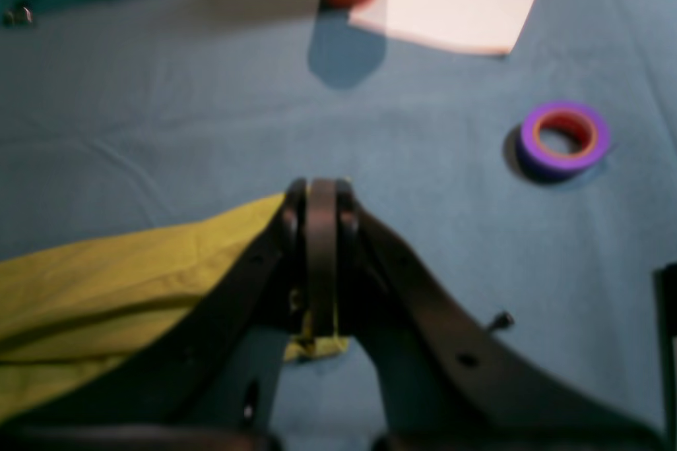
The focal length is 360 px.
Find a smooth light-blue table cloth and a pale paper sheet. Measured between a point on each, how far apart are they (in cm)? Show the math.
Smooth light-blue table cloth: at (171, 119), depth ≈ 29.9 cm
Pale paper sheet: at (448, 17), depth ≈ 29.2 cm
Difference across the image ≈ 24.1 cm
Depth difference = 29.9 - 29.2 = 0.7 cm
Distance = sqrt(difference across the image^2 + depth difference^2) = sqrt(24.1^2 + 0.7^2) = 24.1 cm
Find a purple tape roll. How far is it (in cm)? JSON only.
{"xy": [562, 140], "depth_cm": 24.3}
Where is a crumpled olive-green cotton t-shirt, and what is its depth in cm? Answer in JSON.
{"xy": [71, 297], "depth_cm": 23.8}
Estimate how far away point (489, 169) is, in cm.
24.8
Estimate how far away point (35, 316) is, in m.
0.232
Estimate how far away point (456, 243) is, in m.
0.235
